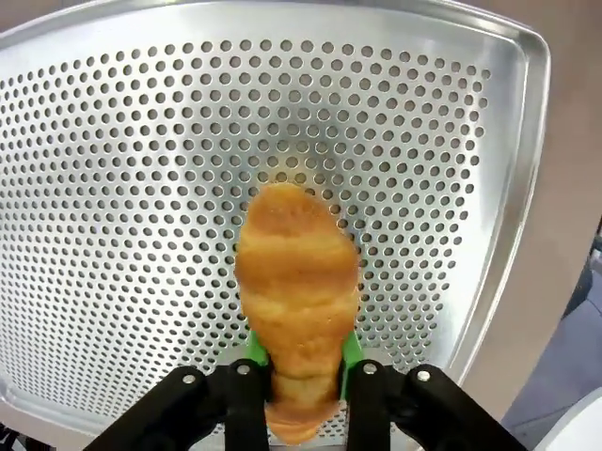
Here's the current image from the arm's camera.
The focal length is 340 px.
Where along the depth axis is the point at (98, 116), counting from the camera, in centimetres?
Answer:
About 13.0 cm from the camera.
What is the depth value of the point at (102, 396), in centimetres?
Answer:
Approximately 21.0 cm.
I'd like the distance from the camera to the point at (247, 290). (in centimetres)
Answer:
Maybe 11.0 cm.
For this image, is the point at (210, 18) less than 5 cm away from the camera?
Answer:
No.
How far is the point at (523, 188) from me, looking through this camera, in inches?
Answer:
I'd say 5.6 in.
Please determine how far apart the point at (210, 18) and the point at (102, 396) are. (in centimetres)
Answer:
approx 26.1 cm
